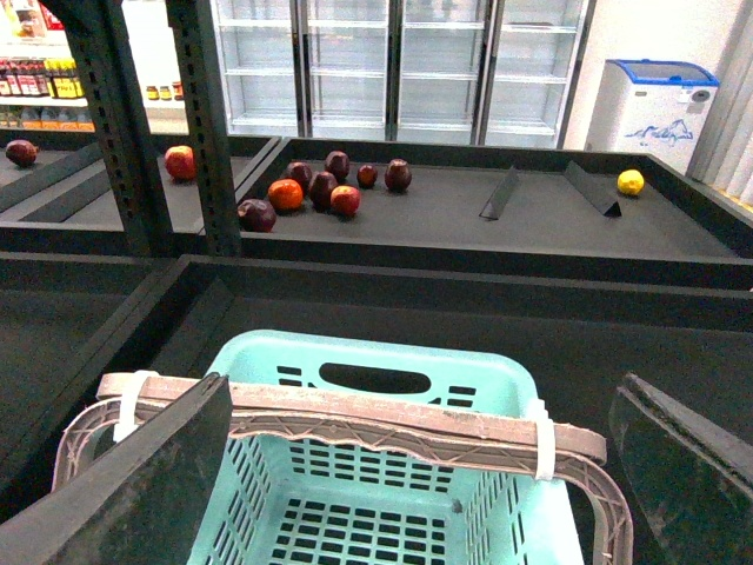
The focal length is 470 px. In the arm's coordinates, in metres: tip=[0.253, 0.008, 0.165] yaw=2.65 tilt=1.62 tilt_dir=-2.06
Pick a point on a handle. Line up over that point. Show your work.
Handle: at (388, 417)
Going straight down, the gripper lands: below the picture
Gap right in the picture ≈ 0.000 m
Gap up in the picture ≈ 0.094 m
Picture right, in the arm's axes = (cos(yaw), sin(yaw)) = (cos(2.65), sin(2.65)) = (-0.882, 0.472)
Picture up, in the arm's axes = (-sin(yaw), cos(yaw)) = (-0.472, -0.882)
Move = gap right · picture right + gap up · picture up = 0.000 · (-0.882, 0.472) + 0.094 · (-0.472, -0.882) = (-0.044, -0.083) m
Goal = tip + move = (0.253, 0.008) + (-0.044, -0.083) = (0.209, -0.075) m
Length of the move = √((-0.044)² + (-0.083)²) = 0.094 m
Lined up before the move (within 0.02 m)? 0.094 ≥ 0.02, so no
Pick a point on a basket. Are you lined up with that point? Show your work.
Basket: at (366, 354)
Going straight down, the gripper lands: below the picture
Gap right in the picture ≈ -0.013 m
Gap up in the picture ≈ 0.288 m
Picture right, in the arm's axes = (cos(yaw), sin(yaw)) = (cos(2.65), sin(2.65)) = (-0.882, 0.472)
Picture up, in the arm's axes = (-sin(yaw), cos(yaw)) = (-0.472, -0.882)
Move = gap right · picture right + gap up · picture up = -0.013 · (-0.882, 0.472) + 0.288 · (-0.472, -0.882) = (-0.124, -0.260) m
Goal = tip + move = (0.253, 0.008) + (-0.124, -0.260) = (0.129, -0.252) m
Length of the move = √((-0.124)² + (-0.260)²) = 0.288 m
Lined up (within 0.02 m)? 0.288 ≥ 0.02, so no
